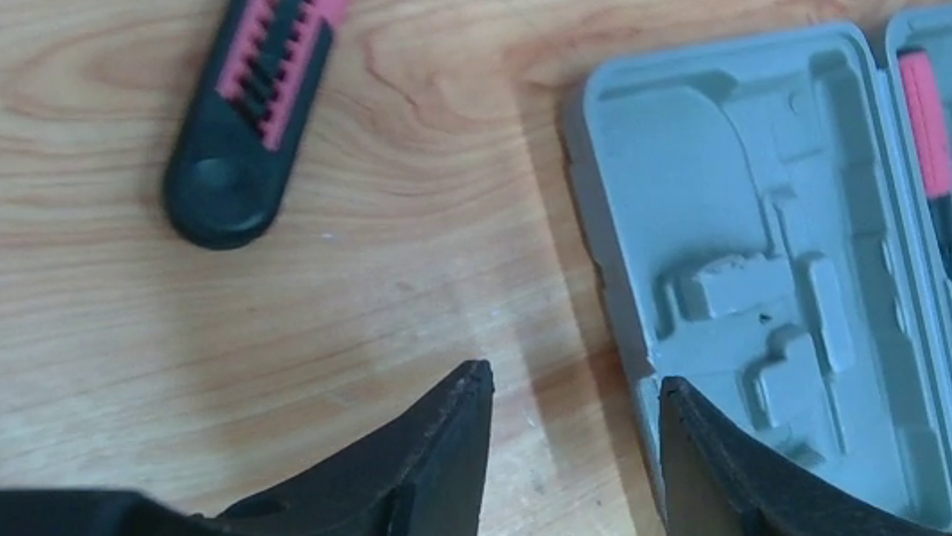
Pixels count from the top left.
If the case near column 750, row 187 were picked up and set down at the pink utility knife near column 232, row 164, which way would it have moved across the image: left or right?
left
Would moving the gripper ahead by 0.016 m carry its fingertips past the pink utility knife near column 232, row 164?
no
